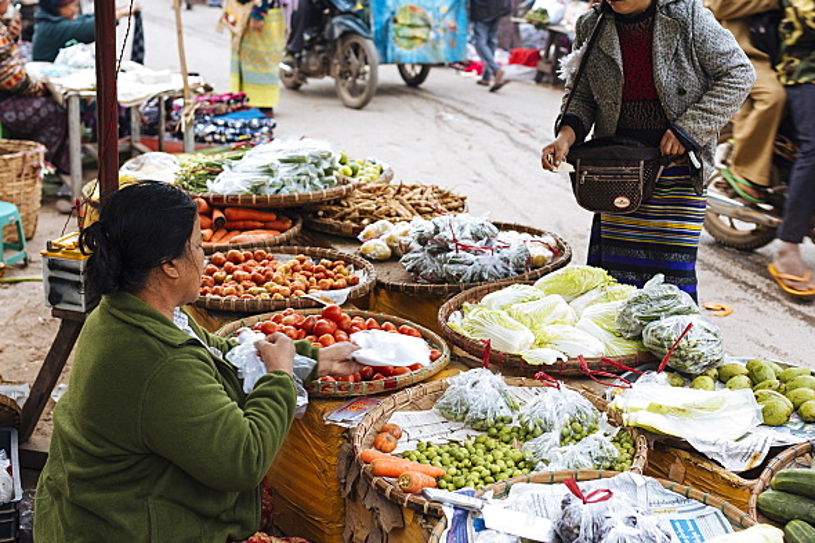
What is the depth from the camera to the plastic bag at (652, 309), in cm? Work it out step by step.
Edge pixels: (616, 330), (693, 299)
Real size across the line of sight: about 29.3 cm
Size in pixels = sqrt((693 - 616)^2 + (330 - 299)^2) = 83 px
Focal length: about 1080 px
Distance = focal length * real size / size in pixels = 1080 * 29.3 / 83 = 381.3 cm
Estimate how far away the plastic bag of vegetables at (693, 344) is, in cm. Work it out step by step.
Edge pixels: (643, 343), (723, 343)
Real size across the line of sight: about 27.0 cm
Size in pixels = 723 - 643 = 80 px
Distance = focal length * real size / size in pixels = 1080 * 27.0 / 80 = 364.5 cm
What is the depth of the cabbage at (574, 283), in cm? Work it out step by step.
Edge pixels: (533, 284), (614, 280)
Real size across the line of sight: about 32.6 cm
Size in pixels = sqrt((614 - 533)^2 + (284 - 280)^2) = 81 px
Distance = focal length * real size / size in pixels = 1080 * 32.6 / 81 = 434.7 cm
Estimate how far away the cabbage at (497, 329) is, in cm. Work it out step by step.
Edge pixels: (455, 311), (530, 347)
Real size across the line of sight: about 29.9 cm
Size in pixels = sqrt((530 - 455)^2 + (347 - 311)^2) = 83 px
Distance = focal length * real size / size in pixels = 1080 * 29.9 / 83 = 389.1 cm
